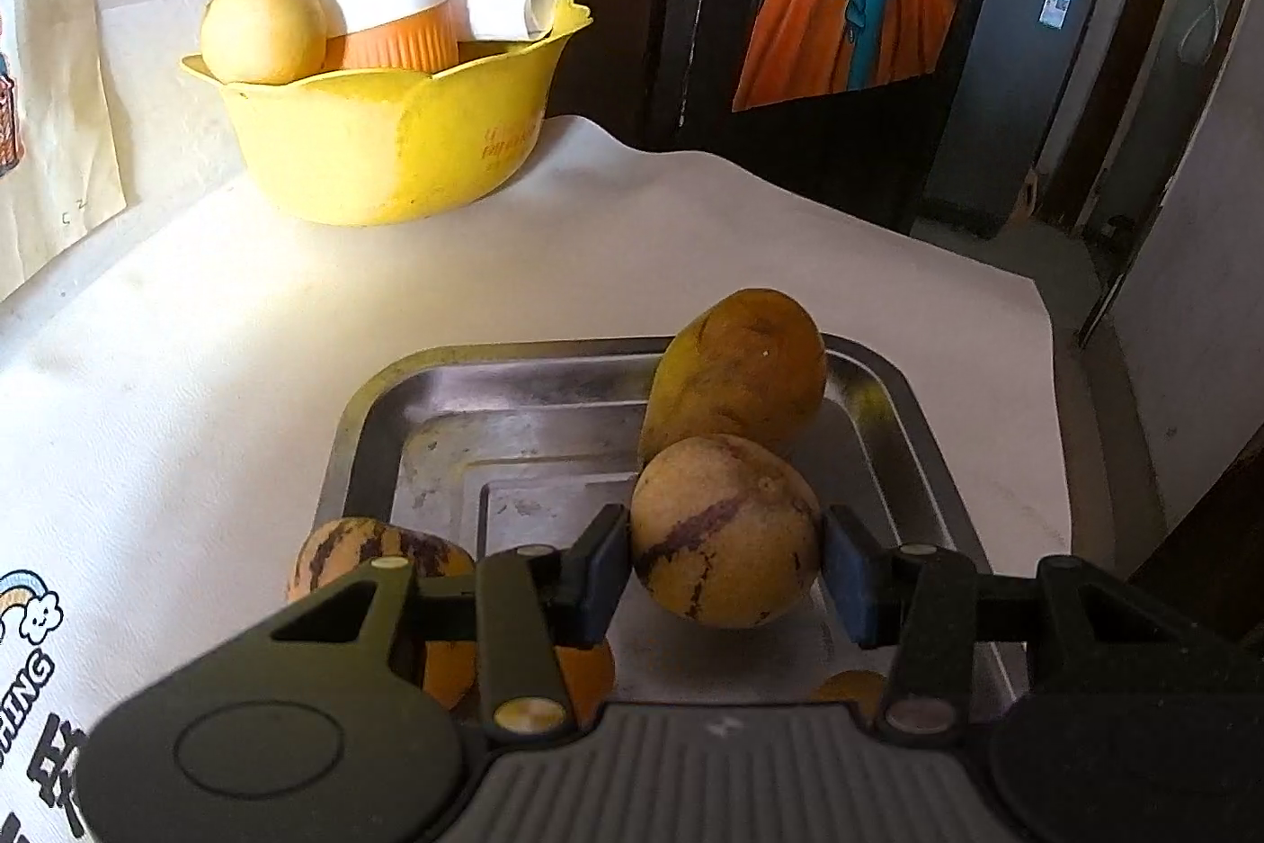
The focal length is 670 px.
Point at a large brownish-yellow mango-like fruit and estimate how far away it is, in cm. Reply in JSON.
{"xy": [746, 372], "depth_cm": 19.6}
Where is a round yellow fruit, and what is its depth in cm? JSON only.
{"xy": [262, 31], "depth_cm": 19.3}
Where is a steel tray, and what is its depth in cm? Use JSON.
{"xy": [492, 449], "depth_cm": 22.0}
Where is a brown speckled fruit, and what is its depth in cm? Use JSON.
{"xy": [337, 546], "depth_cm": 13.0}
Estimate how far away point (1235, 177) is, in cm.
92.7
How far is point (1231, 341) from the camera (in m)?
0.866
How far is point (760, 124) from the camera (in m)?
0.776
